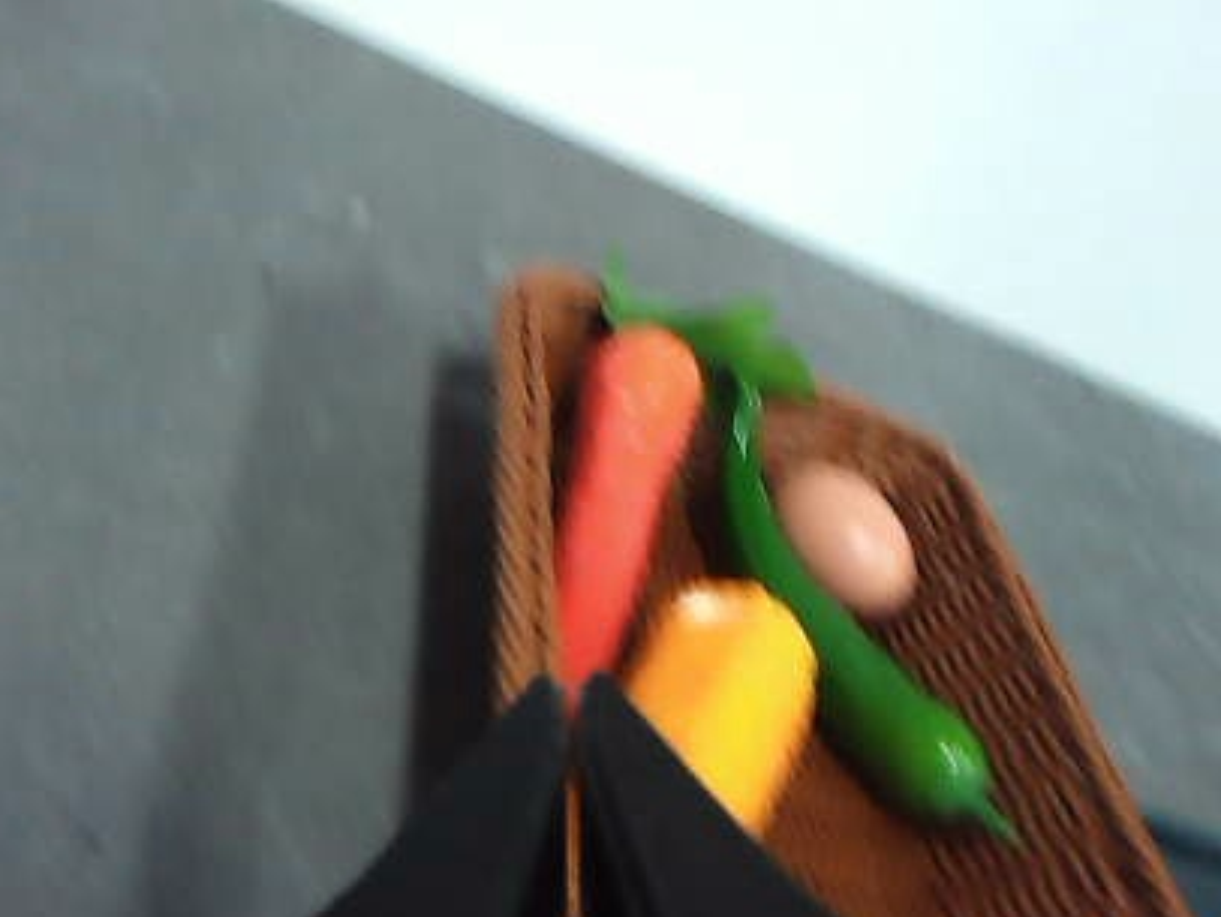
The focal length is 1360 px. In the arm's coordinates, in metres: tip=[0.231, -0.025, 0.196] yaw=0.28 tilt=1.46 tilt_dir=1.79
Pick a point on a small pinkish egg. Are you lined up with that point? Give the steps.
Small pinkish egg: pixel (849, 536)
Going straight down, the gripper lands: below the image
Gap right in the image ≈ 0.166 m
Gap up in the image ≈ 0.292 m
Image right, in the arm's axes = (cos(yaw), sin(yaw)) = (cos(0.28), sin(0.28)) = (0.961, 0.276)
Image up, in the arm's axes = (-sin(yaw), cos(yaw)) = (-0.276, 0.961)
Move = gap right × image right + gap up × image up = 0.166 × (0.961, 0.276) + 0.292 × (-0.276, 0.961) = (0.079, 0.326) m
Goal = tip + move = (0.231, -0.025) + (0.079, 0.326) = (0.310, 0.301) m
Distance to move = √(0.079² + 0.326²) = 0.335 m
Lined up (within 0.02 m)? 0.335 ≥ 0.02, so no
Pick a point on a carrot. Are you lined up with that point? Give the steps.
Carrot: pixel (624, 497)
Going straight down, the gripper lands: below the image
Gap right in the image ≈ 0.074 m
Gap up in the image ≈ 0.248 m
Image right, in the arm's axes = (cos(yaw), sin(yaw)) = (cos(0.28), sin(0.28)) = (0.961, 0.276)
Image up, in the arm's axes = (-sin(yaw), cos(yaw)) = (-0.276, 0.961)
Move = gap right × image right + gap up × image up = 0.074 × (0.961, 0.276) + 0.248 × (-0.276, 0.961) = (0.003, 0.259) m
Goal = tip + move = (0.231, -0.025) + (0.003, 0.259) = (0.234, 0.234) m
Distance to move = √(0.003² + 0.259²) = 0.259 m
Lined up (within 0.02 m)? 0.259 ≥ 0.02, so no
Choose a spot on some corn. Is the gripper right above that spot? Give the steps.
Corn: pixel (720, 696)
Going straight down, the gripper lands: below the image
Gap right in the image ≈ 0.097 m
Gap up in the image ≈ 0.169 m
Image right, in the arm's axes = (cos(yaw), sin(yaw)) = (cos(0.28), sin(0.28)) = (0.961, 0.276)
Image up, in the arm's axes = (-sin(yaw), cos(yaw)) = (-0.276, 0.961)
Move = gap right × image right + gap up × image up = 0.097 × (0.961, 0.276) + 0.169 × (-0.276, 0.961) = (0.047, 0.189) m
Goal = tip + move = (0.231, -0.025) + (0.047, 0.189) = (0.278, 0.164) m
Distance to move = √(0.047² + 0.189²) = 0.195 m
Lined up (within 0.02 m)? 0.195 ≥ 0.02, so no
